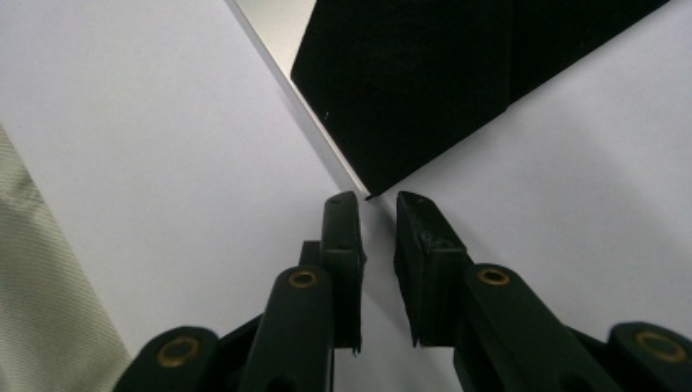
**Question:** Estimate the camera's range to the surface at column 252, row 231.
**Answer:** 5in

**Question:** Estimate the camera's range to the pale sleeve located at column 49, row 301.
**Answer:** 6in

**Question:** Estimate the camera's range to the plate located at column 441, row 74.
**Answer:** 4in

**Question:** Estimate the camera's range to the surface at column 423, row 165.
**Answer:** 4in

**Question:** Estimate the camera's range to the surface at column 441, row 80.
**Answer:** 4in

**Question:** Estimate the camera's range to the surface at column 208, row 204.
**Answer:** 5in

